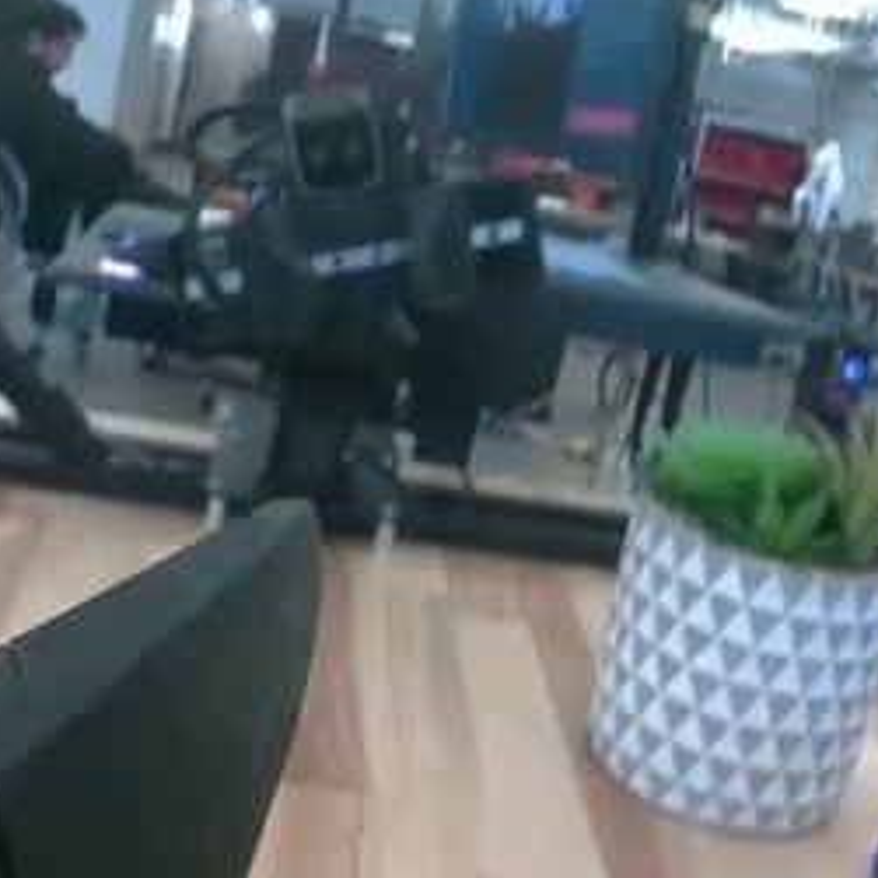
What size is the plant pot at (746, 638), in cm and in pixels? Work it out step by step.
Physical size ≈ 11.9 cm
Edge pixels: (608, 644), (868, 714)
Apparent size = √((868 − 608)² + (714 − 644)²) = 269 px
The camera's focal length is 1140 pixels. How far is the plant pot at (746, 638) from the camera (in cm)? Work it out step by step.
Distance from the camera = focal length × physical size ÷ apparent size = 1140 × 11.9 ÷ 269 = 50.4 cm
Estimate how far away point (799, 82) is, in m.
5.226
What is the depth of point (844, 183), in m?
5.242
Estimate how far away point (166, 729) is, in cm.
7.6
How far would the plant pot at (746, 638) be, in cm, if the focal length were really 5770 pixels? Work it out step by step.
Distance from the camera = focal length × physical size ÷ apparent size = 5770 × 11.9 ÷ 269 = 255.3 cm
